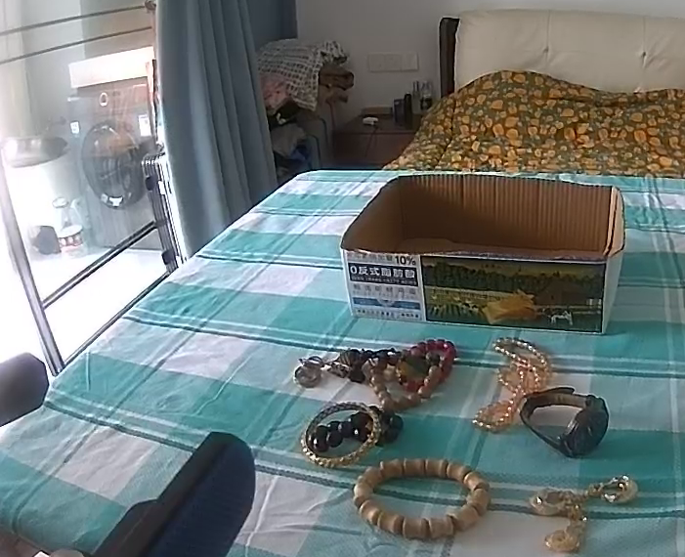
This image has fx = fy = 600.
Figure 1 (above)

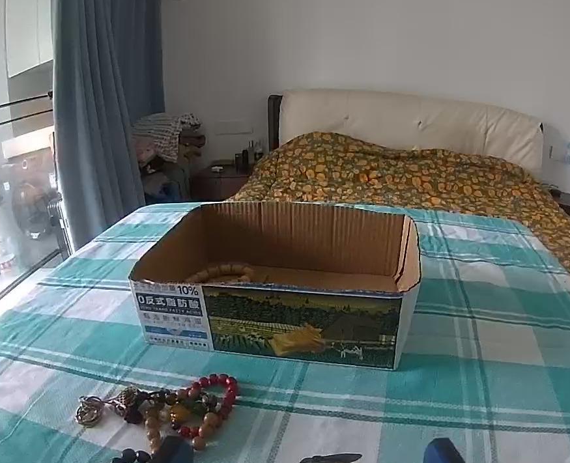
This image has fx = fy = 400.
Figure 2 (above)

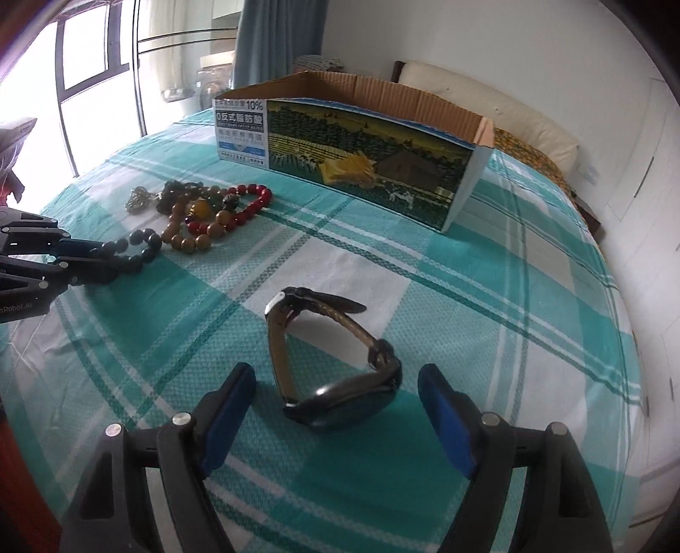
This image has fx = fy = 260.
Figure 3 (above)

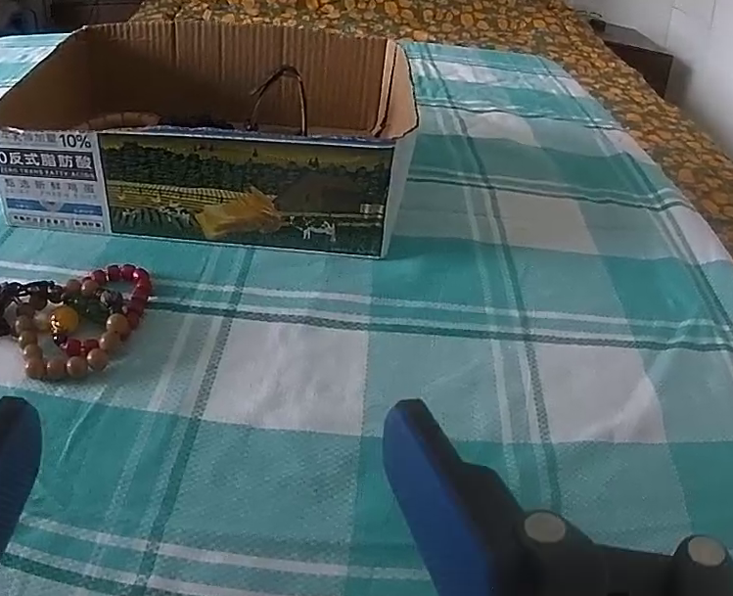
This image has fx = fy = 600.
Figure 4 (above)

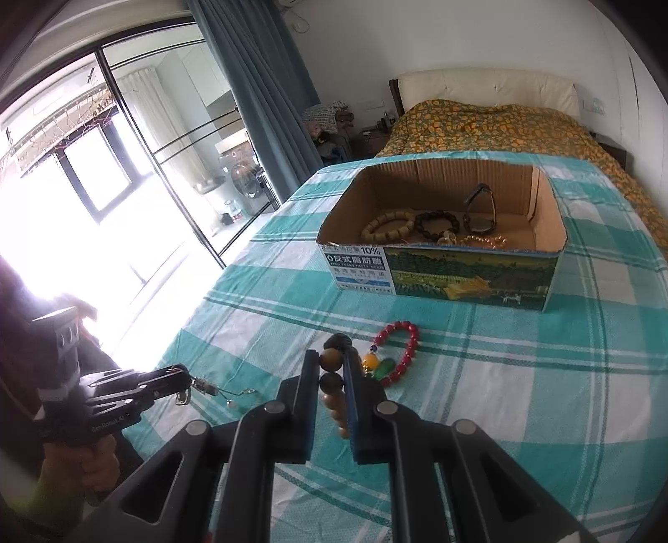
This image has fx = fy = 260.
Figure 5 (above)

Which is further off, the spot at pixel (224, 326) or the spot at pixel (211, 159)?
The spot at pixel (211, 159).
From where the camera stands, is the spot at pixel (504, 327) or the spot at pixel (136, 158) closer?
The spot at pixel (504, 327).
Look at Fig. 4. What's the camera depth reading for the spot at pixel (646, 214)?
477 mm.
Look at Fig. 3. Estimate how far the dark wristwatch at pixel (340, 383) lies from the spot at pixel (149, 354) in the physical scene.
106 mm.
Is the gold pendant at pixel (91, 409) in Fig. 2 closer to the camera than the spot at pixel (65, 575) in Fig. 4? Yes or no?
No.
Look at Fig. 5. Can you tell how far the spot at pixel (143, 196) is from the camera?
2170 mm.
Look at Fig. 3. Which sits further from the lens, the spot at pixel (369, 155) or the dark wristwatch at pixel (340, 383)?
The spot at pixel (369, 155).
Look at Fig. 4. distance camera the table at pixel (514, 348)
337 mm.
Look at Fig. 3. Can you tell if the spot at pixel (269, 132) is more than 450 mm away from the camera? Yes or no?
No.
